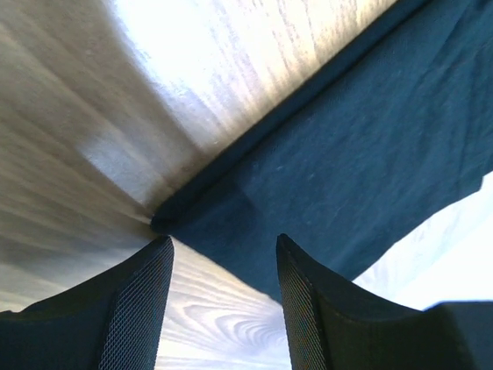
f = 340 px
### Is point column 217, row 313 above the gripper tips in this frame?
no

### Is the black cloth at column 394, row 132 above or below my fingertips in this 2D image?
above

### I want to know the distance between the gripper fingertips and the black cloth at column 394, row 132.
0.111 meters

